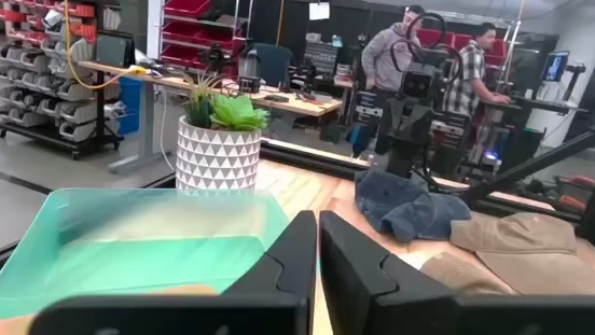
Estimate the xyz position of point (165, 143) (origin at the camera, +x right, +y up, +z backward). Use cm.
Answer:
(-126.1, 22.5, -328.5)

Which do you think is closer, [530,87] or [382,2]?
[530,87]

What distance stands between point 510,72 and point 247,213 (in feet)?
12.701

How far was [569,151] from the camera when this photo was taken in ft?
2.067

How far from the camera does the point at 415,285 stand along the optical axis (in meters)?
0.061

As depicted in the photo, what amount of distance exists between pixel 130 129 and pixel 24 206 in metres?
1.349

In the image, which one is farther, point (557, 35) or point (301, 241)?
point (557, 35)

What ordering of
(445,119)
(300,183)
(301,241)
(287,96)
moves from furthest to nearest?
1. (287,96)
2. (300,183)
3. (445,119)
4. (301,241)

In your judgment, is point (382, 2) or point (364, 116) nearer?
point (364, 116)

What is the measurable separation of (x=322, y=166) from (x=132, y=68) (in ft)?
7.210

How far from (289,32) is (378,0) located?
1.037 meters

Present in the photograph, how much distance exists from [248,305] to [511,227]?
2.088 feet

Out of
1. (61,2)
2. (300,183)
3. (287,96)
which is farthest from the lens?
(61,2)

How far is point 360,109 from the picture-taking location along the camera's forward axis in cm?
60.0

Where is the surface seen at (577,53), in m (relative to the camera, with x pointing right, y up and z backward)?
(2.676, 1.094, -3.399)

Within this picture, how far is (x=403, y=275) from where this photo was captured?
66mm

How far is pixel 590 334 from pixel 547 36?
14.326ft

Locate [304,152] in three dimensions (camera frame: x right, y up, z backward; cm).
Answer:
(1.6, 3.6, -83.7)

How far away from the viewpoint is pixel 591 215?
663 millimetres

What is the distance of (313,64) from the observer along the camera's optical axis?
12.886 ft

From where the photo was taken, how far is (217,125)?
1.637ft

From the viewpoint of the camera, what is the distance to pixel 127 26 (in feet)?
13.488

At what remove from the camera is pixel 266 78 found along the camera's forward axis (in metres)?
2.943
